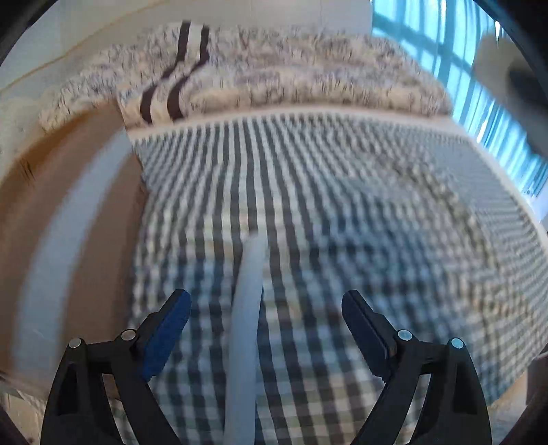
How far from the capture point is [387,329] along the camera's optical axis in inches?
2.73

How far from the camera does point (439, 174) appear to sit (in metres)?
0.260

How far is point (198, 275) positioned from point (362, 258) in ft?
0.506

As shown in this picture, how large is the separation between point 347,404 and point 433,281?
139 mm

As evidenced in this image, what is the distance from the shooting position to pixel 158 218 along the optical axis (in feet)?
0.759

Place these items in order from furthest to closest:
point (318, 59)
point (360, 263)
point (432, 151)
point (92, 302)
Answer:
point (318, 59) > point (432, 151) > point (360, 263) > point (92, 302)

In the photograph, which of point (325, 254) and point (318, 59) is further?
point (318, 59)

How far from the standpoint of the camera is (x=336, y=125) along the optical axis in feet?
1.170

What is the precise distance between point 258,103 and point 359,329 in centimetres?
51.4

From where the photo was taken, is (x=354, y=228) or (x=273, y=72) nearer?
(x=354, y=228)

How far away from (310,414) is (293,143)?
34.8 cm

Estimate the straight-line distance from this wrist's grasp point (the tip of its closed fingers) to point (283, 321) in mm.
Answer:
41

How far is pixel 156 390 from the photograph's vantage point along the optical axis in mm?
117

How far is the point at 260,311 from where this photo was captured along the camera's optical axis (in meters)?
0.159

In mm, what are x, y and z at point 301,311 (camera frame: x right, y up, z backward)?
(28, -59, -155)

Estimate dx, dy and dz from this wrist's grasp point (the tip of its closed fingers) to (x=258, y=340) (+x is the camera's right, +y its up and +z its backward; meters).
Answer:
(-0.005, -0.045, -0.014)

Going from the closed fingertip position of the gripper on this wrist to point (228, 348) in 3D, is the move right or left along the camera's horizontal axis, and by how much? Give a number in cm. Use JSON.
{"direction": "left", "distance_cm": 2.8}

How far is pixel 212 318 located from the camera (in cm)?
15.9

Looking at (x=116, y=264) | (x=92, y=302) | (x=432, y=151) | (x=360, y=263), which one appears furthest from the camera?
(x=432, y=151)

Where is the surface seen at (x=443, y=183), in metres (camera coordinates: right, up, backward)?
(0.289, 0.084, -0.245)

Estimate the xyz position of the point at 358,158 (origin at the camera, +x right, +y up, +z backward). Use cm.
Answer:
(14.4, 12.0, -29.2)

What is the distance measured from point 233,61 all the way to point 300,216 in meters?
0.727

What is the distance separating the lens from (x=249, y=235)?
0.208 meters

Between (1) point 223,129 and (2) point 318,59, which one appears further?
(2) point 318,59

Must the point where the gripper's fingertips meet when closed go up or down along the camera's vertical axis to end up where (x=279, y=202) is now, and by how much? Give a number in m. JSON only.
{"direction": "up", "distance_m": 0.071}

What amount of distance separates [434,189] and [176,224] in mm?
359

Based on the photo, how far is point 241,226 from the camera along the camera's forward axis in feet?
0.705
